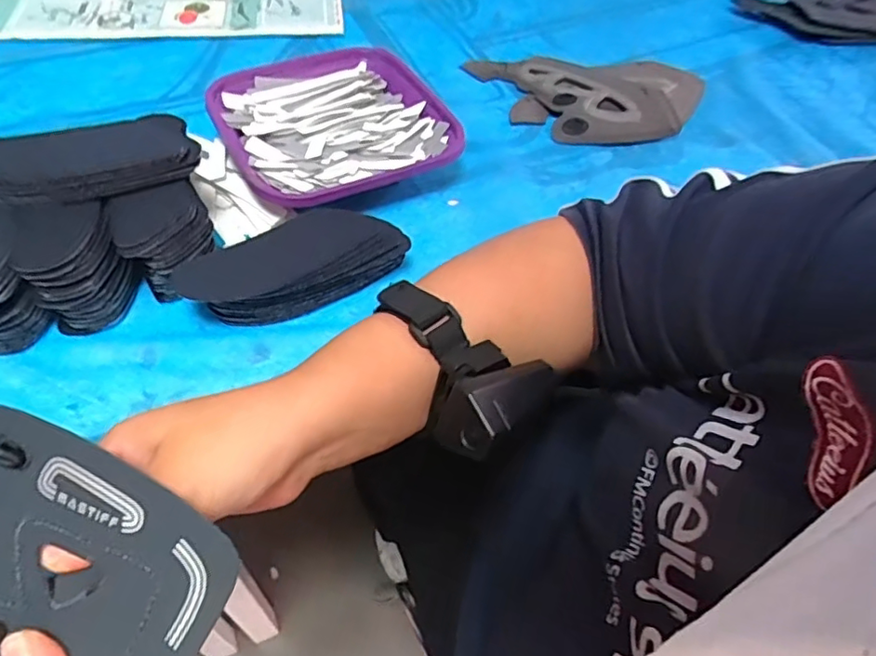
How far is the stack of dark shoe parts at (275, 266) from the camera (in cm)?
42.0
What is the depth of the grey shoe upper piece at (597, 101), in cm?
59.9
